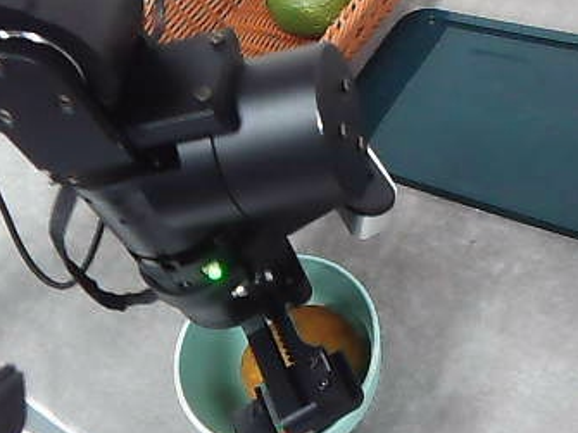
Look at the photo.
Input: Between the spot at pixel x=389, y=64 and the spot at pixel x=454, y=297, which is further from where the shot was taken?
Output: The spot at pixel x=389, y=64 lies farther out.
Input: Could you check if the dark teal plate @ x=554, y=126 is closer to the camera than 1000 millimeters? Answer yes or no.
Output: Yes.
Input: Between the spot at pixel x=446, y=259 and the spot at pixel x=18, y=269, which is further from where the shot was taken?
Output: the spot at pixel x=18, y=269
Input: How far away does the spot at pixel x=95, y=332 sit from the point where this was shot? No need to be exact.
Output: Approximately 540 millimeters.
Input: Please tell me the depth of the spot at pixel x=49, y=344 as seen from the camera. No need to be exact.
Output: Roughly 546 millimeters.
